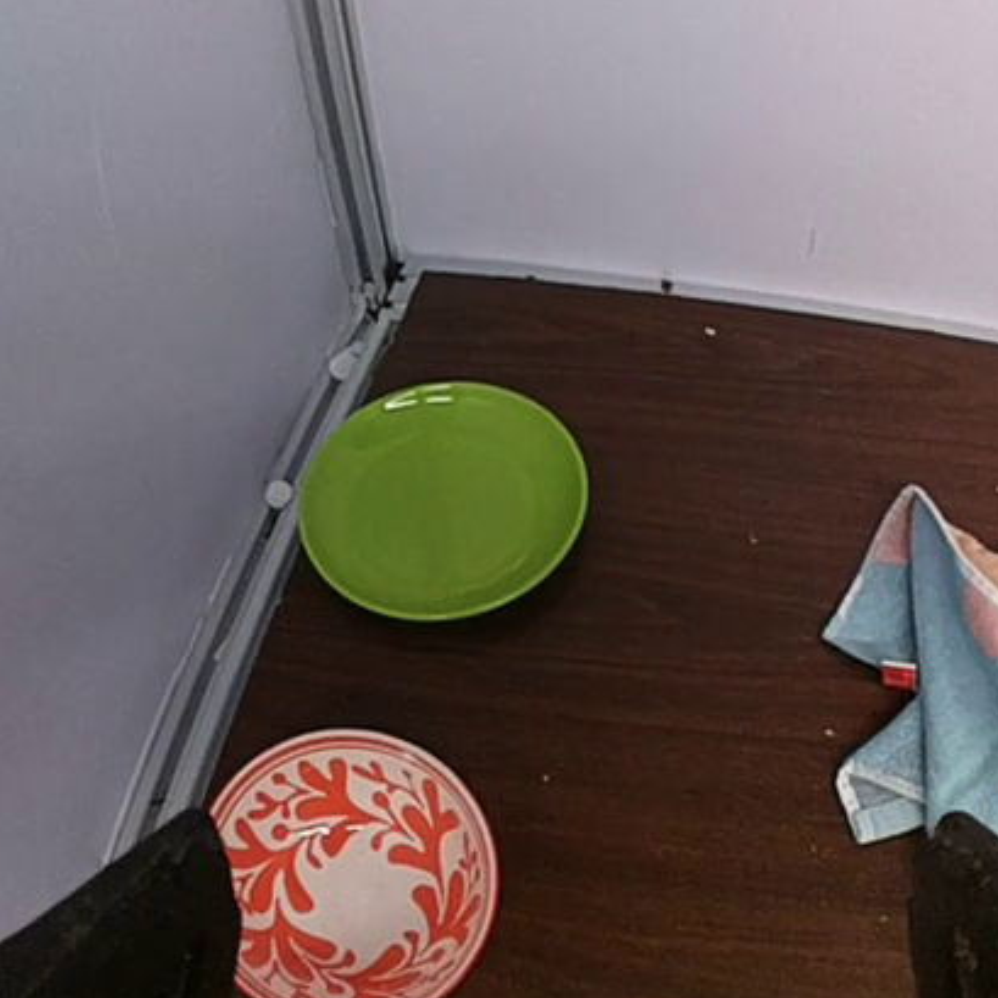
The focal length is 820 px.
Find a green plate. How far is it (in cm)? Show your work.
Pixel: (442, 501)
Endpoints: (301, 502), (586, 502)
Size in pixels = 586 - 301 = 285 px
True size ~ 15.0 cm
Distance from the camera = focal length * true size / size in pixels = 820 * 15.0 / 285 = 43.2 cm
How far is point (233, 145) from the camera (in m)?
0.402
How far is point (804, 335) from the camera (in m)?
0.519
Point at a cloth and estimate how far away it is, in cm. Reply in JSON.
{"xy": [996, 745], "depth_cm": 30.5}
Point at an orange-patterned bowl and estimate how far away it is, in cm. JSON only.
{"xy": [357, 843], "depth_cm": 30.6}
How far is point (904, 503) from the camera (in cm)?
41.2
